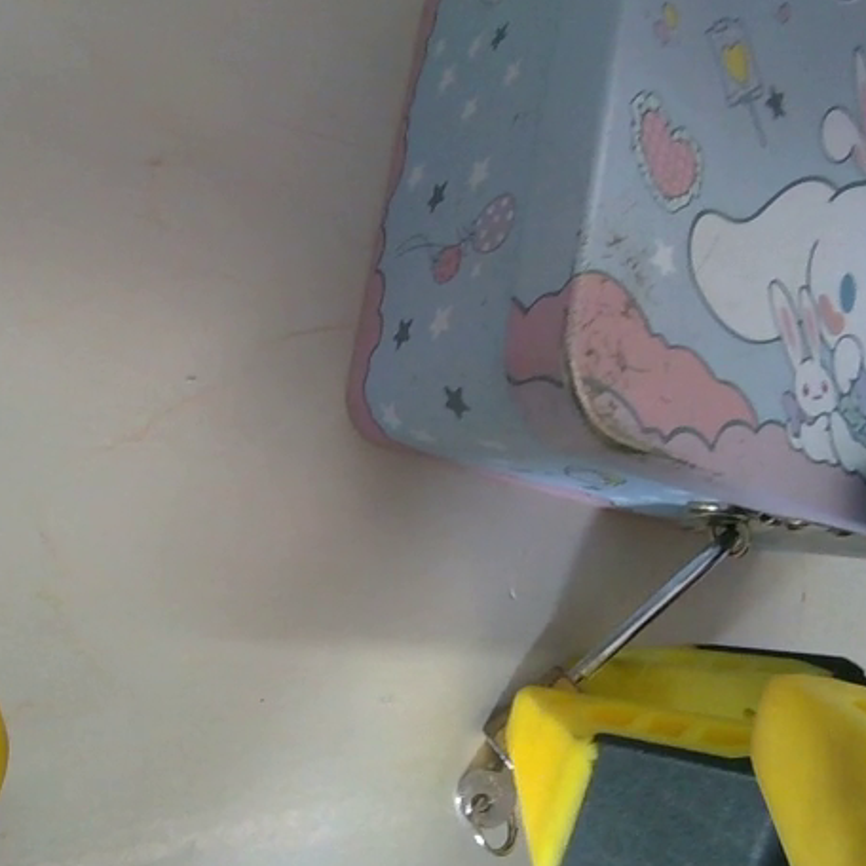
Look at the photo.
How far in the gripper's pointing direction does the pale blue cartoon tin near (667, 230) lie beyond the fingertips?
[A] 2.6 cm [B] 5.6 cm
B
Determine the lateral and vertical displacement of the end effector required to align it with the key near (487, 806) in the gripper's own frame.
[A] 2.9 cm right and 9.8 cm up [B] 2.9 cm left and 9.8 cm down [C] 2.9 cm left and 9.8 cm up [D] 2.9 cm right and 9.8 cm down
D
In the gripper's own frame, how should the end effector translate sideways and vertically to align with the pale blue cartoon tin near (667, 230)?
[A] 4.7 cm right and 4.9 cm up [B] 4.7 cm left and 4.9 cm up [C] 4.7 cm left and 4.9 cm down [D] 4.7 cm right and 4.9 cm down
A
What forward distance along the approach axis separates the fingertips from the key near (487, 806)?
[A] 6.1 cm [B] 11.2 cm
A
